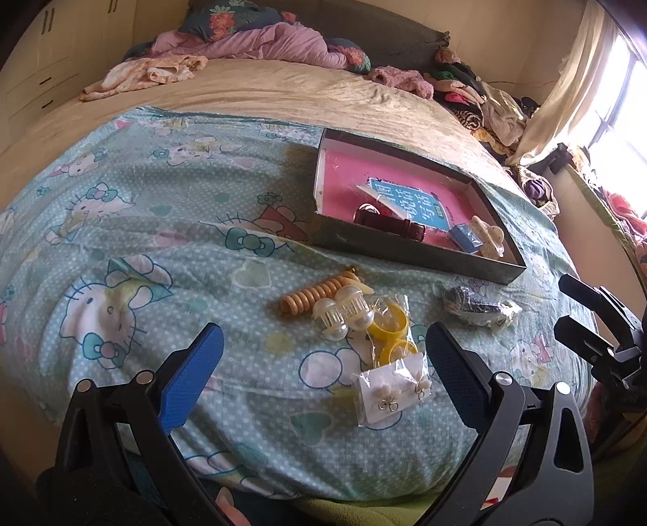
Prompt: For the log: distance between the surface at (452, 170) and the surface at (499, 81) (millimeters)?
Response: 2281

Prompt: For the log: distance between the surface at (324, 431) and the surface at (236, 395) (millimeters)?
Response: 66

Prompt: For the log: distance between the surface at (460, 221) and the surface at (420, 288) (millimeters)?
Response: 183

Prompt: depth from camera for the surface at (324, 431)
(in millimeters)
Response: 145

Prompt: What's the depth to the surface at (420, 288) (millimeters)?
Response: 238

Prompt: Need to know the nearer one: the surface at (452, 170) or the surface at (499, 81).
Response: surface at (452, 170)

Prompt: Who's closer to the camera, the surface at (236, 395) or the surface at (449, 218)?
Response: surface at (236, 395)

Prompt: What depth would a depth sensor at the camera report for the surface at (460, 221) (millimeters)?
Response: 346

